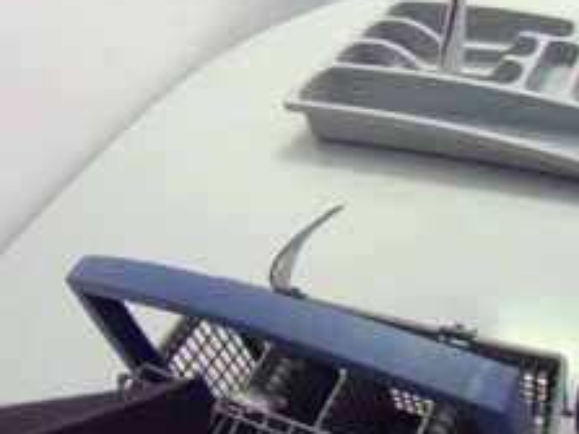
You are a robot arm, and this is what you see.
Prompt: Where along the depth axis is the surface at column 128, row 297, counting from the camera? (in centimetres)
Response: 24.5 cm.

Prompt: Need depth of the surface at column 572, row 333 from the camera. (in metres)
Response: 0.386 m.

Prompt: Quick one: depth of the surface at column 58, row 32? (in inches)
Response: 29.6 in.

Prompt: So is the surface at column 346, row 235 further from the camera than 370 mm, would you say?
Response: Yes.

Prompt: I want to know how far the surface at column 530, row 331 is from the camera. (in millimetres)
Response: 401 mm.

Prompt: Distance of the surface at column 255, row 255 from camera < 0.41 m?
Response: No.

